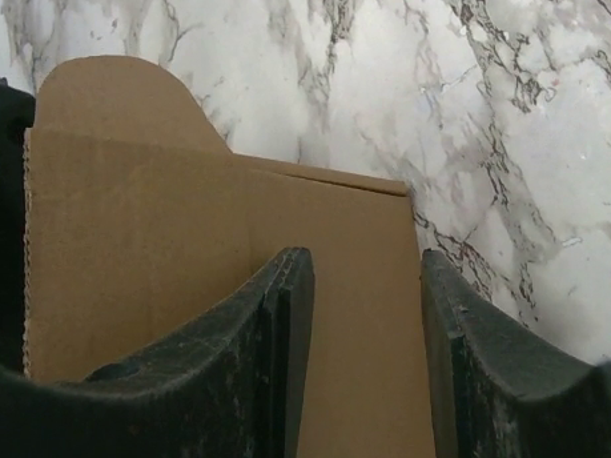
[request] right of the claw: the lid located at [217, 264]?
A: No B: Yes
[reply] A
